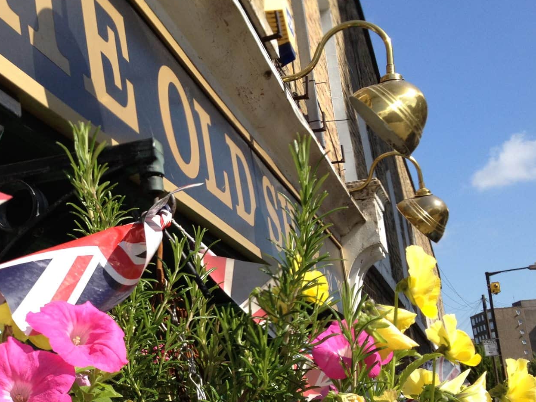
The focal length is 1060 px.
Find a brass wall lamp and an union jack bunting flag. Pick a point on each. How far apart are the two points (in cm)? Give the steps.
Brass wall lamp: pixel (382, 97), depth ≈ 299.5 cm
Union jack bunting flag: pixel (73, 271), depth ≈ 106.1 cm
Difference across the image ≈ 92.9 cm
Depth difference = 299.5 - 106.1 = 193.4 cm
Total distance = √(difference across the image² + depth difference²) = √(92.9² + 193.4²) = 214.6 cm
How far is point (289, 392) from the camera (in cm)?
107.4
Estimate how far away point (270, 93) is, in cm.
350.9
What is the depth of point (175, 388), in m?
1.145
